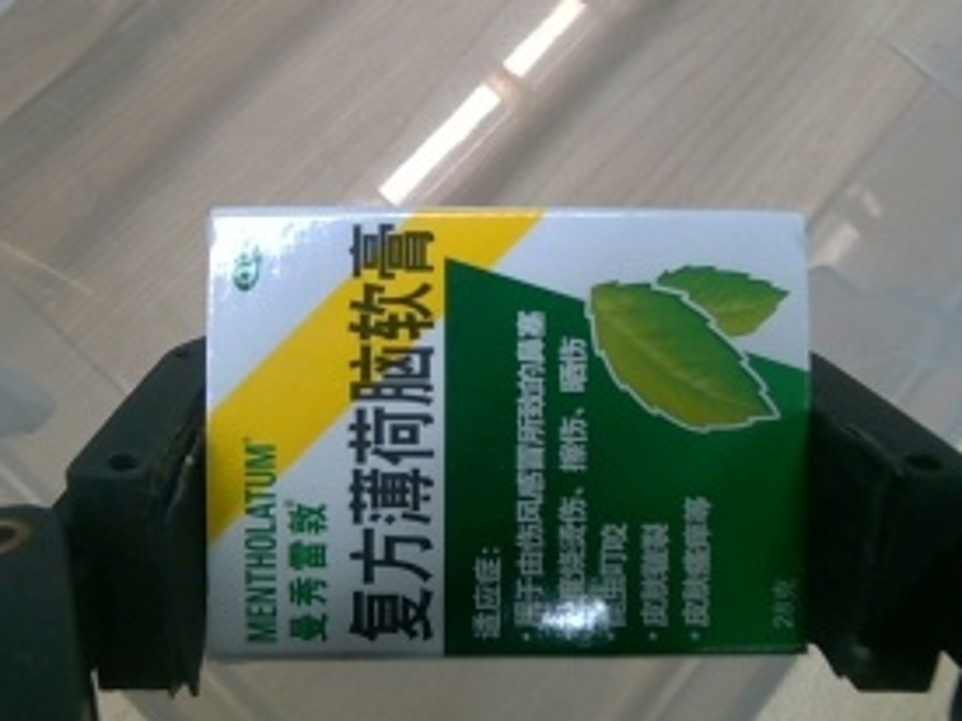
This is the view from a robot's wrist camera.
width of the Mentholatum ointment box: 0.061 m
